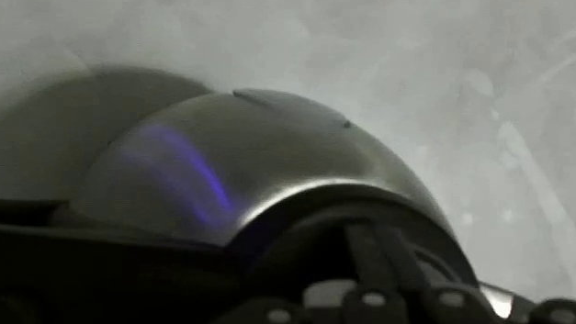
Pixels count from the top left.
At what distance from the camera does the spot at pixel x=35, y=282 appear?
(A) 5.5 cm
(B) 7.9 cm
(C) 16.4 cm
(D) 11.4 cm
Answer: (C)
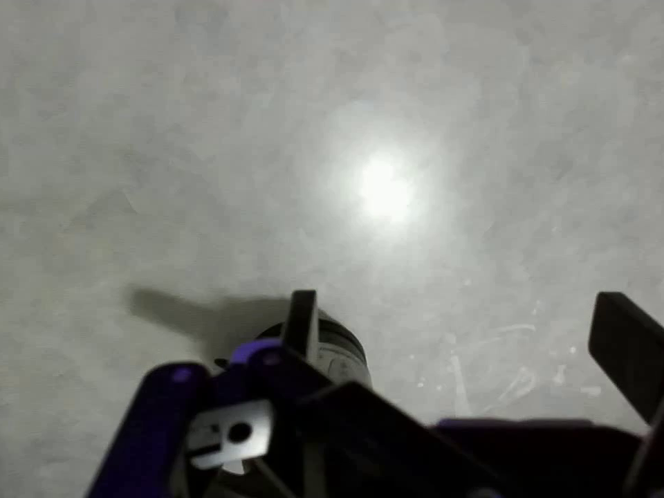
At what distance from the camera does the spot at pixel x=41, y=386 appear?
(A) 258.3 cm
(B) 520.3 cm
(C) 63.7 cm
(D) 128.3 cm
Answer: (C)
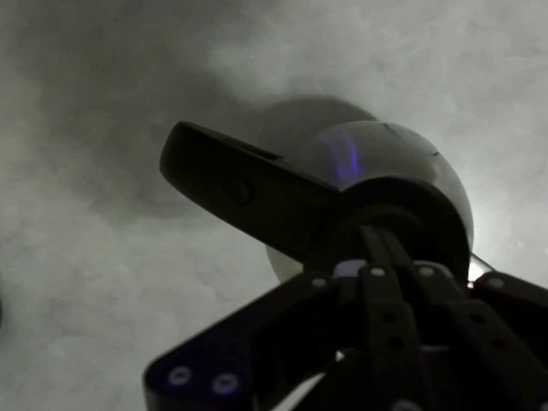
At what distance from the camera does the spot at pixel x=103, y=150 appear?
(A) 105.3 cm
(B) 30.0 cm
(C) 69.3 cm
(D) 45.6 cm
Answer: (D)
